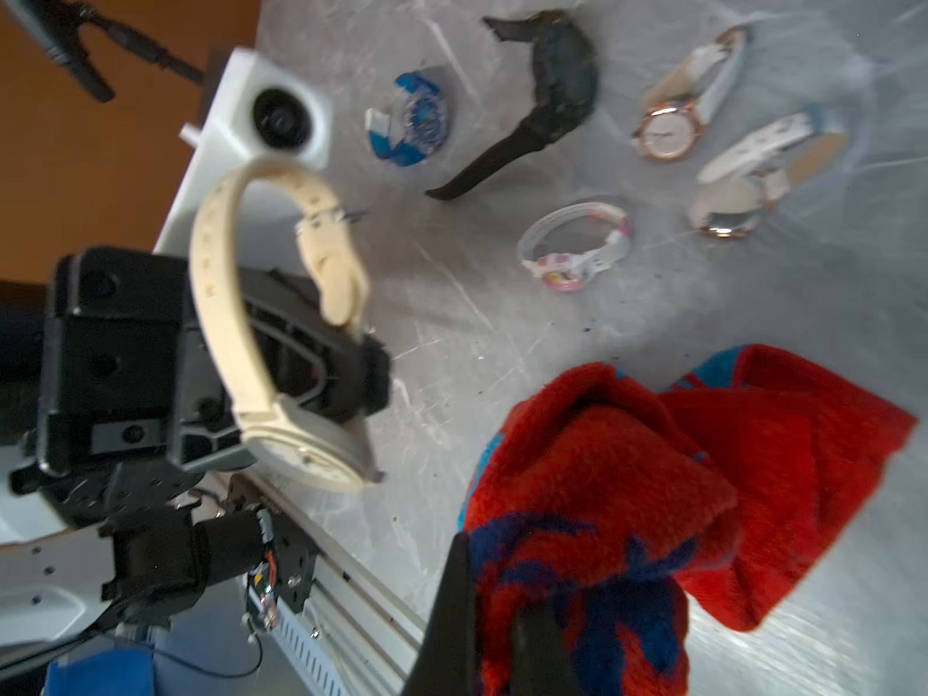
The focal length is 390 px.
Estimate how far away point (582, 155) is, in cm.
26.0
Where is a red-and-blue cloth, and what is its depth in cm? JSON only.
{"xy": [732, 448], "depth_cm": 18.0}
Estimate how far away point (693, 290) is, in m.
0.215
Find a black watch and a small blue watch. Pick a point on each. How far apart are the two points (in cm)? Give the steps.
Black watch: at (566, 73), depth: about 22.7 cm
Small blue watch: at (423, 109), depth: about 31.2 cm
Difference in the image plane: about 10.7 cm
Depth difference = 31.2 - 22.7 = 8.5 cm
Straight-line distance = sqrt(difference in the image plane^2 + depth difference^2) = sqrt(10.7^2 + 8.5^2) = 13.7 cm
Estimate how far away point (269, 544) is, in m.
0.431
